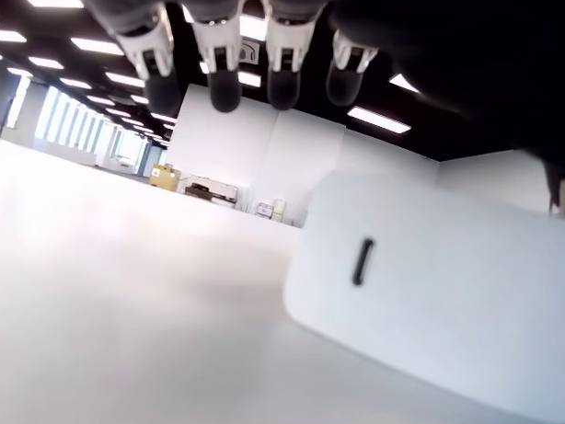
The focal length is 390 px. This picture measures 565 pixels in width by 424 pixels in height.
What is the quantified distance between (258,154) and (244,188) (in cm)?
62.2

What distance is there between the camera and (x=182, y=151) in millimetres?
6374

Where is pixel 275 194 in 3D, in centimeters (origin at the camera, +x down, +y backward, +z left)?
(-29.2, -646.0, 11.4)

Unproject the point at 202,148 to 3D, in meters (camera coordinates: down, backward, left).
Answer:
(-1.079, -6.401, 1.348)

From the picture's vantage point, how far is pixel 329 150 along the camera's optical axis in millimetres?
6554

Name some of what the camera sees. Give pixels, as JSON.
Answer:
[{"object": "charger", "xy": [444, 315]}]

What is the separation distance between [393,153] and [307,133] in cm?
160.7

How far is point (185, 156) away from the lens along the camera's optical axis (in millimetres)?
6371

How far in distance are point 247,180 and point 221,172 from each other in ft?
1.548

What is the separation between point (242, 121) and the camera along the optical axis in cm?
645.5

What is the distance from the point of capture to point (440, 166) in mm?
6791

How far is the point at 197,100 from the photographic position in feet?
21.017

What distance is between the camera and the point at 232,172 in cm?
643.0

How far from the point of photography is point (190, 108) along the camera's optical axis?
20.976 ft
